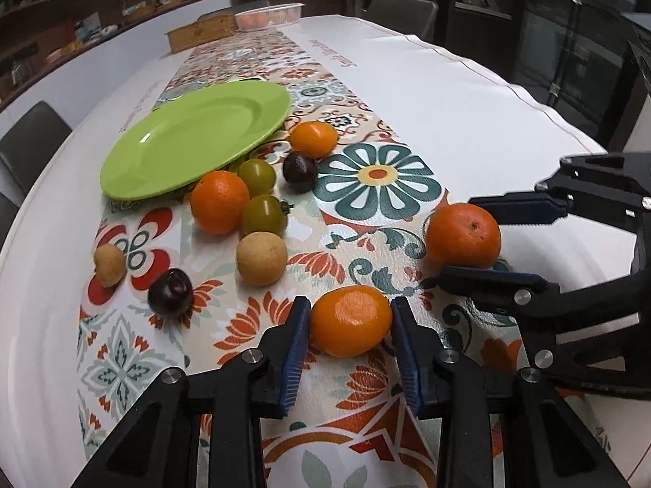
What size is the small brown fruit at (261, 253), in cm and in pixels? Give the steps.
Physical size ≈ 2.8 cm
Endpoints: (261, 231), (261, 286)
Apparent size = 286 - 231 = 55 px
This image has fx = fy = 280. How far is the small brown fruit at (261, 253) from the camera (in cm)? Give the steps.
Distance = focal length × physical size / apparent size = 280 × 2.8 / 55 = 14.3 cm
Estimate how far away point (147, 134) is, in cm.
24.9
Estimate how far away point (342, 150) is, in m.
0.221
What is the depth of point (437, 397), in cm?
6.5
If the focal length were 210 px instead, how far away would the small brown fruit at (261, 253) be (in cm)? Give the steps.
Distance = focal length × physical size / apparent size = 210 × 2.8 / 55 = 10.7 cm
